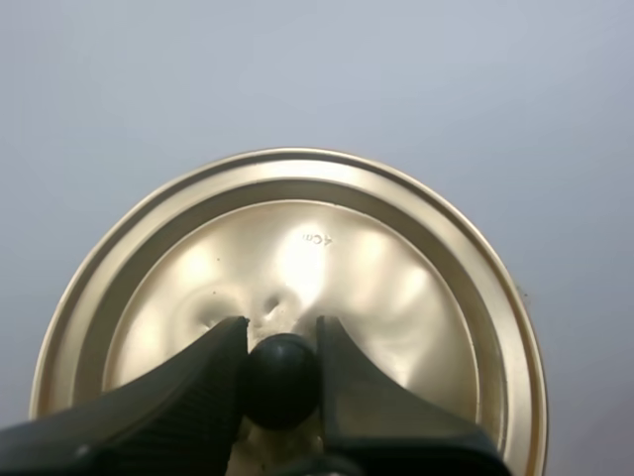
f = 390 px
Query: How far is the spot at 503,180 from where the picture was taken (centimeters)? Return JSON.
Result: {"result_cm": 33.5}
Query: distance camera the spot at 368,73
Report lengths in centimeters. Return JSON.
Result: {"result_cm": 31.7}
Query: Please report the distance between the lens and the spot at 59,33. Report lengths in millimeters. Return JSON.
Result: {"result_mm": 304}
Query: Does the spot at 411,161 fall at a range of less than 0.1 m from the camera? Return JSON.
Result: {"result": false}
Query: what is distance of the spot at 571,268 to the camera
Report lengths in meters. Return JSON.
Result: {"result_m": 0.352}
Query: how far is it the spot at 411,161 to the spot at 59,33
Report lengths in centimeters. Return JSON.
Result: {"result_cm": 30.2}
